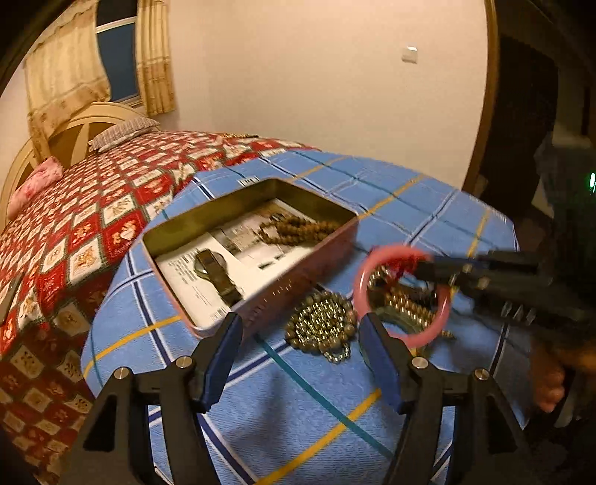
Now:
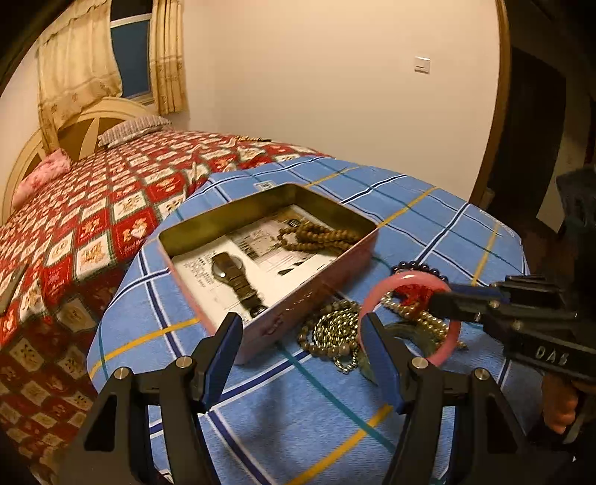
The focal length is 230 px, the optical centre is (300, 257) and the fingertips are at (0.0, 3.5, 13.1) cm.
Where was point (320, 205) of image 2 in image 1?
[302, 198]
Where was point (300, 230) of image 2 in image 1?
[280, 223]
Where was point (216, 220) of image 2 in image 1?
[199, 218]
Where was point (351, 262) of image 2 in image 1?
[330, 253]
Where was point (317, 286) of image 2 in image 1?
[296, 278]
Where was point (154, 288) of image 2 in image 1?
[140, 288]
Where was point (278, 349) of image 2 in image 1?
[257, 341]
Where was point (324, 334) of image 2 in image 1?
[307, 328]
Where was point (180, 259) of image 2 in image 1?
[164, 258]
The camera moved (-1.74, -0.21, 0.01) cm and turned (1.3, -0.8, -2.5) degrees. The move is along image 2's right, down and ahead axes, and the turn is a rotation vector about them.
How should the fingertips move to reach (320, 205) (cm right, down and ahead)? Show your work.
In image 1: (302, 198)
Lens distortion: too large to triangulate
Depth by eye ~ 29.2 cm
Right of the camera ~ 2.7 cm
Down from the camera ~ -6.7 cm
From the fingertips = (right, down, depth) - fingertips = (2.7, -6.7, 29.2) - (0.0, 3.5, 13.1) = (2.7, -10.2, 16.1) cm
Between the fingers? no
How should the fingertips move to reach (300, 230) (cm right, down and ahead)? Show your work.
In image 1: (280, 223)
Lens distortion: small
With the camera's turn undone = (280, 223) rotated by (-1.3, 0.8, 2.5) degrees = (285, 228)
Shift in x = 285 - 300 = -15 px
Pixels from centre = 285 - 300 = -15 px
Depth = (focal length * move right - pixels from centre * move ahead) / shift = (230 * (-1.74) - (-15) * 0.01) / (-15) = (-400.2 - (-0.15)) / (-15) = -400.05 / (-15) = 26.7 cm
Right of the camera = (x - centre x) * depth / focal length = (300 - 300) * 26.7 / 230 = 0.0 cm
Down from the camera = (y - centre y) * depth / focal length = (230 - 257) * 26.7 / 230 = -3.1 cm
From the fingertips = (right, down, depth) - fingertips = (0.0, -3.1, 26.7) - (0.0, 3.5, 13.1) = (0.0, -6.6, 13.6) cm
Between the fingers? no
